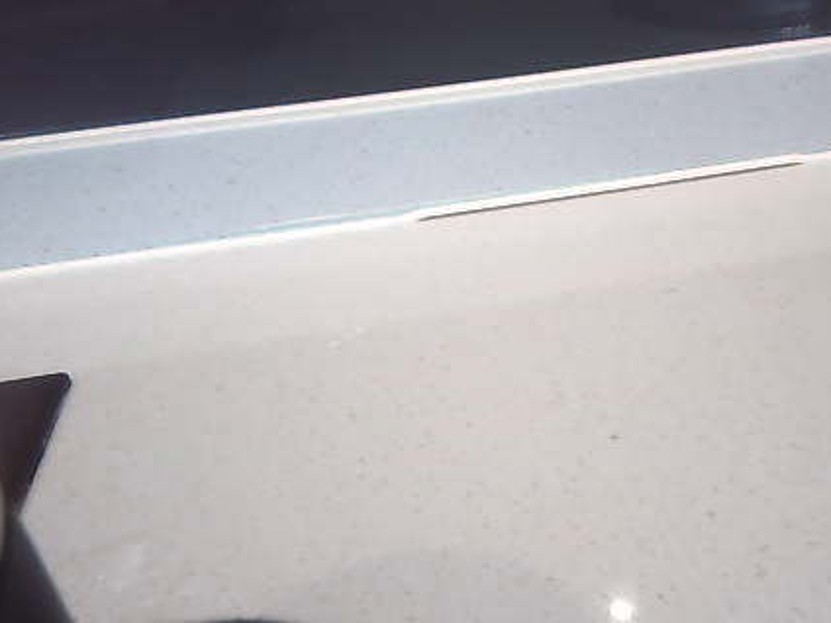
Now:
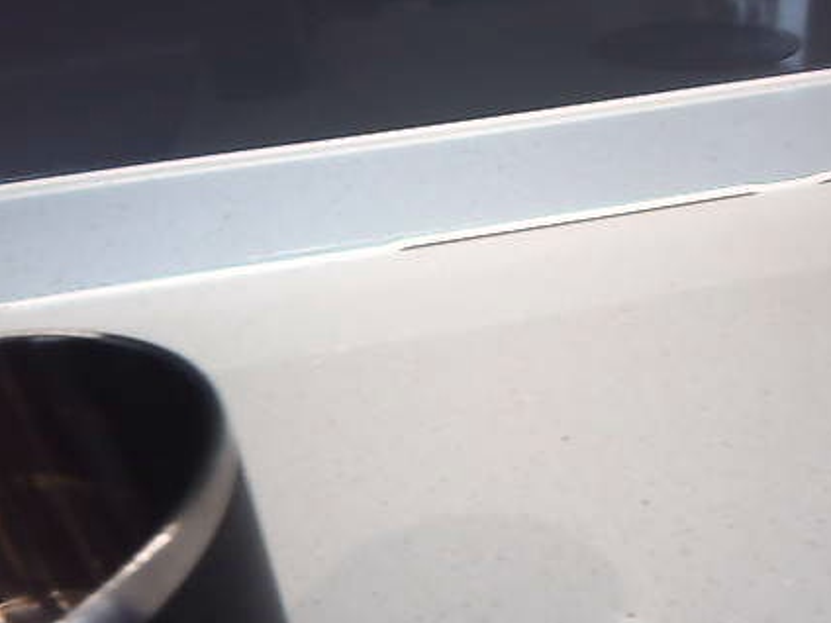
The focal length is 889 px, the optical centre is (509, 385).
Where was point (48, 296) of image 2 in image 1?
[37, 266]
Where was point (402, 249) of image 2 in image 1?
[419, 220]
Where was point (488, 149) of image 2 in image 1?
[513, 112]
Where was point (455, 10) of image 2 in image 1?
out of view
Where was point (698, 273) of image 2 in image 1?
[739, 248]
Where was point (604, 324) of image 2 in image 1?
[644, 302]
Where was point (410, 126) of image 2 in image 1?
[428, 86]
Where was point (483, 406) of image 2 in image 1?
[521, 391]
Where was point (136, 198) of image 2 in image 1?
[133, 160]
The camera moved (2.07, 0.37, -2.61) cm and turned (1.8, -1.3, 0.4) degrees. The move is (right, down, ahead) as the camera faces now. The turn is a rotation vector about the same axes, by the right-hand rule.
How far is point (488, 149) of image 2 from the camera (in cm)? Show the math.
In image 1: (513, 112)
Lens distortion: small
With the camera's turn undone = (513, 112) rotated by (-1.8, 1.3, -0.4) degrees = (531, 142)
Parallax in x = 531 - 488 = 43 px
Pixels from centre = 531 - 509 = 22 px
Depth = (focal length * move right - pixels from centre * move ahead) / parallax = (889 * 2.07 - 22 * (-2.61)) / 43 = (1840.23 - (-57.42)) / 43 = 1897.65 / 43 = 44.1 cm
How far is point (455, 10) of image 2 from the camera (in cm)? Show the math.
In image 1: out of view, so can't triangulate
Estimated depth ~ 43.1 cm
